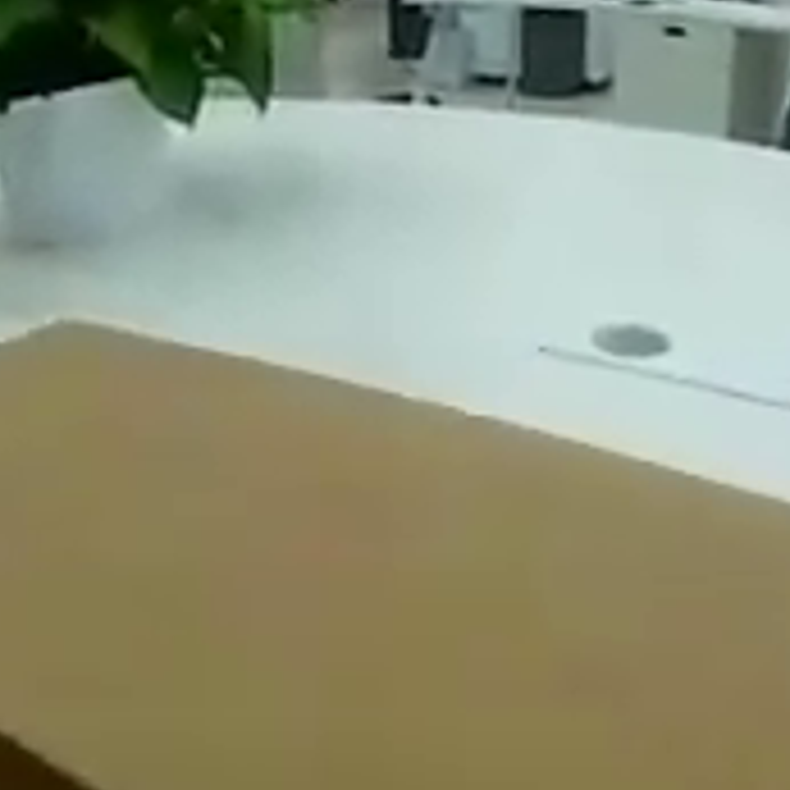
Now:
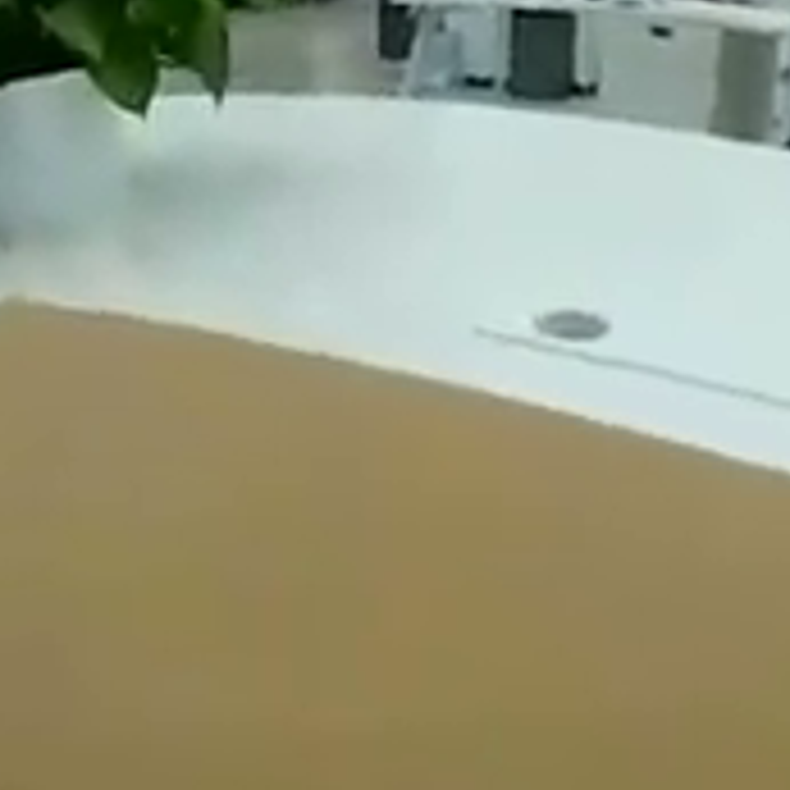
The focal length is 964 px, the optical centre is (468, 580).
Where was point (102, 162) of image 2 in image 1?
[146, 170]
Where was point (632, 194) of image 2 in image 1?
[672, 204]
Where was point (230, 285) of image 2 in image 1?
[288, 297]
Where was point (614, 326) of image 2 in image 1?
[673, 342]
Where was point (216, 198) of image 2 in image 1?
[261, 208]
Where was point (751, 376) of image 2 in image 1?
out of view
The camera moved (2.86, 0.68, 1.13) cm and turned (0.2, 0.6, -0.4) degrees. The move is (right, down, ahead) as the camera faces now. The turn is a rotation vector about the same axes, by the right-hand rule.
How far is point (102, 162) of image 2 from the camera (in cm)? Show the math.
In image 1: (146, 170)
Lens distortion: too large to triangulate
Depth by eye ≈ 65.5 cm
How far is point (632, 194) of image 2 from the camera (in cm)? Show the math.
In image 1: (672, 204)
Lens distortion: too large to triangulate
Depth by eye ≈ 71.4 cm
